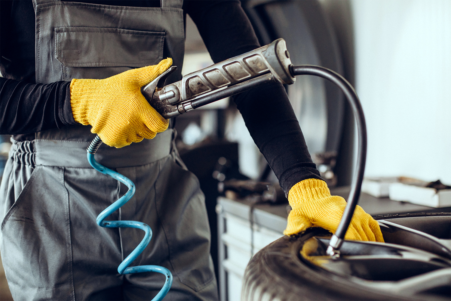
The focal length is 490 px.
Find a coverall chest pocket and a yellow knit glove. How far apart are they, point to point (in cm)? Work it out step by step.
Coverall chest pocket: at (105, 51), depth ≈ 99.4 cm
Yellow knit glove: at (119, 106), depth ≈ 89.8 cm
Offset across the image ≈ 13.0 cm
Depth offset = 99.4 - 89.8 = 9.6 cm
Distance = √(offset across the image² + depth offset²) = √(13.0² + 9.6²) = 16.2 cm
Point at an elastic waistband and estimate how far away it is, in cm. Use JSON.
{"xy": [101, 156], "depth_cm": 99.1}
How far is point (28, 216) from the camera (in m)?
0.951
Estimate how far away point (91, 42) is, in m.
0.983
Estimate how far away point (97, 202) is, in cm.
98.8
